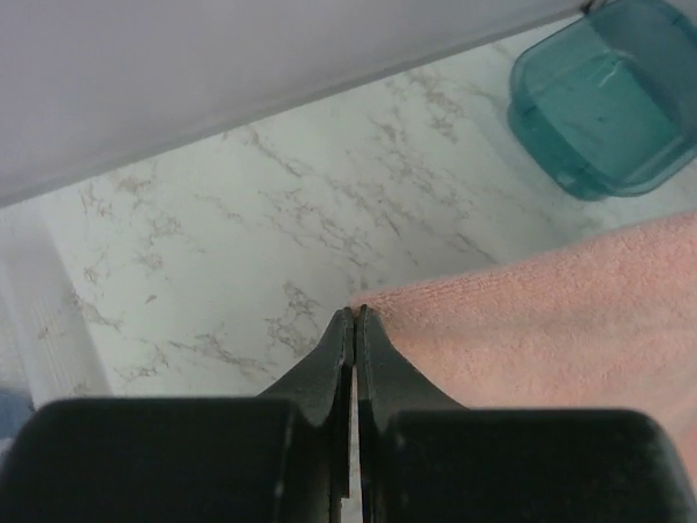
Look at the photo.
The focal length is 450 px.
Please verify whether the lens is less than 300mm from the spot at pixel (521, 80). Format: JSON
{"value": false}
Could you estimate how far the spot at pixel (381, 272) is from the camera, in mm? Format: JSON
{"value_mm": 552}
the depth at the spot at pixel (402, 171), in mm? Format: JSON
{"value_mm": 607}
